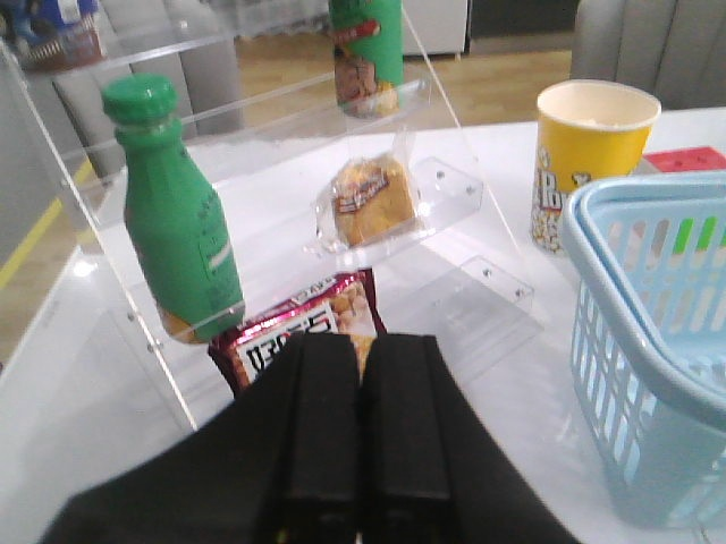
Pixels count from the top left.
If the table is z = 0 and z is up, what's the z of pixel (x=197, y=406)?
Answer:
0mm
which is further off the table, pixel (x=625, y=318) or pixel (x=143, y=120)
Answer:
pixel (x=143, y=120)
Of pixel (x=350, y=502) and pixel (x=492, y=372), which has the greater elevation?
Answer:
pixel (x=350, y=502)
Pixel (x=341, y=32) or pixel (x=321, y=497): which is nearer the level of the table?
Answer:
pixel (x=341, y=32)
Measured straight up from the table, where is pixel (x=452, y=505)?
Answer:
355mm
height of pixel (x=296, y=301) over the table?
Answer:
125mm
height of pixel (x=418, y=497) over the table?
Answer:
356mm
